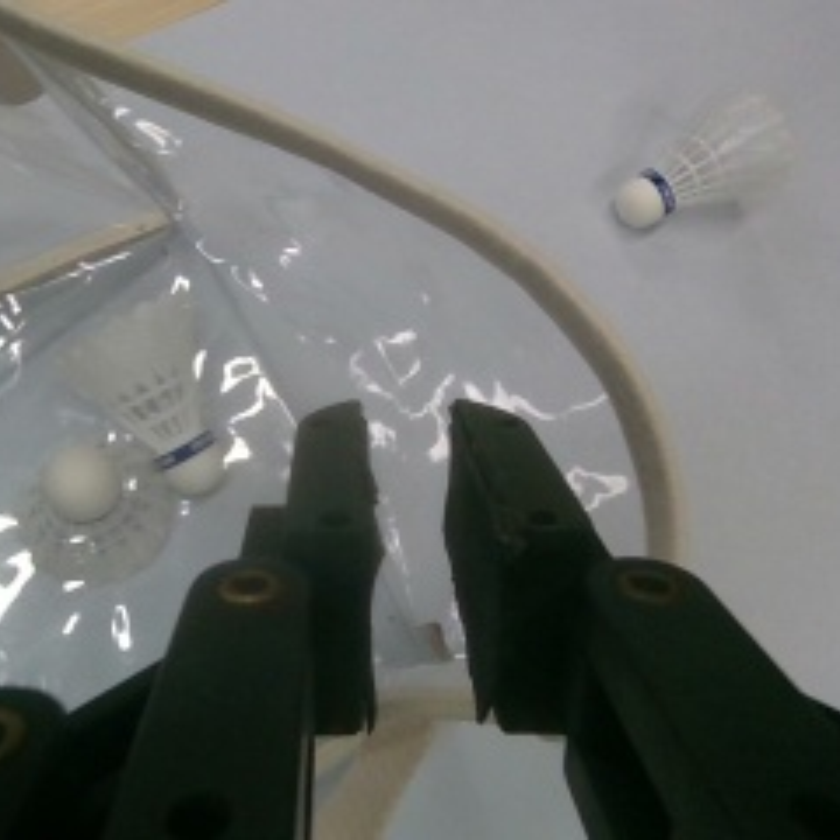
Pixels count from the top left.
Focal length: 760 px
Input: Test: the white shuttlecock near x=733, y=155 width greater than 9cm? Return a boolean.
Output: false
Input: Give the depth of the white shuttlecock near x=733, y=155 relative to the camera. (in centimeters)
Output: 37.6
